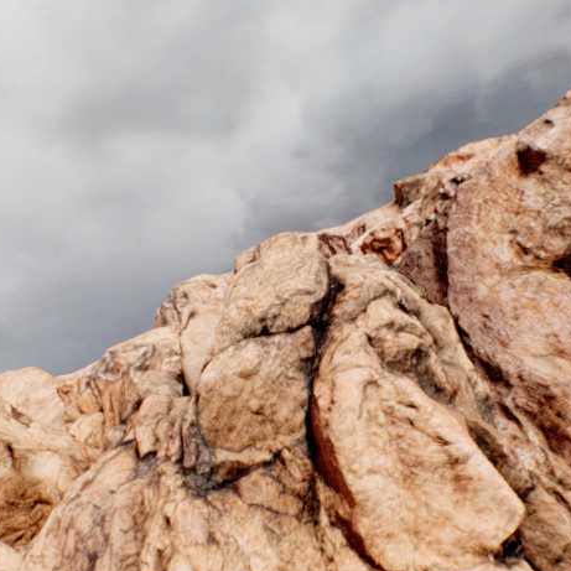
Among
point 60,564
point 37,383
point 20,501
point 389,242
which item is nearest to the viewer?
point 60,564

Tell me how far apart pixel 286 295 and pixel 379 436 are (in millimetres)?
2873

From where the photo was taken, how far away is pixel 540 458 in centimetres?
586

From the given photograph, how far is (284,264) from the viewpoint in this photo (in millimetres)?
7512

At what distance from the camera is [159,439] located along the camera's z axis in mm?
8121

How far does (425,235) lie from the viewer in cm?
897

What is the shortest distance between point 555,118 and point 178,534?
32.7ft

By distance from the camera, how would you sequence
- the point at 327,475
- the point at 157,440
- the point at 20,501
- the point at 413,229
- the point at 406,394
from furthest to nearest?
the point at 413,229
the point at 20,501
the point at 157,440
the point at 327,475
the point at 406,394

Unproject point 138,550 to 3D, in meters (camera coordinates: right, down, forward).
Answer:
(-2.55, 4.63, 6.75)

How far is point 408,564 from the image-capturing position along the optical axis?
4351 mm

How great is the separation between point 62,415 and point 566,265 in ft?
259

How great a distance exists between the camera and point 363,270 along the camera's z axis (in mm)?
7819

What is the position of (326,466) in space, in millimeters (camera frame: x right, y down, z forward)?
(619, 2706, 5732)

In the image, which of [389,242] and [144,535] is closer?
[144,535]

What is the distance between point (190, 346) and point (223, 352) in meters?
3.13

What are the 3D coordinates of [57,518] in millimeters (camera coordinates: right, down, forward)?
(-4042, 4167, 6984)

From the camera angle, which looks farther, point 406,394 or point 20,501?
point 20,501

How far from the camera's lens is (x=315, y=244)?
7983mm

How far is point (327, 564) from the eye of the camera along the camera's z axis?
4988 mm

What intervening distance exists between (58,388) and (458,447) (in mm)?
81018

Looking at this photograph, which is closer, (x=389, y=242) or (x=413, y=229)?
(x=413, y=229)

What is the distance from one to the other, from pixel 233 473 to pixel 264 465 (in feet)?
2.01

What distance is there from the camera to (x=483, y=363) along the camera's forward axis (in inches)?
270
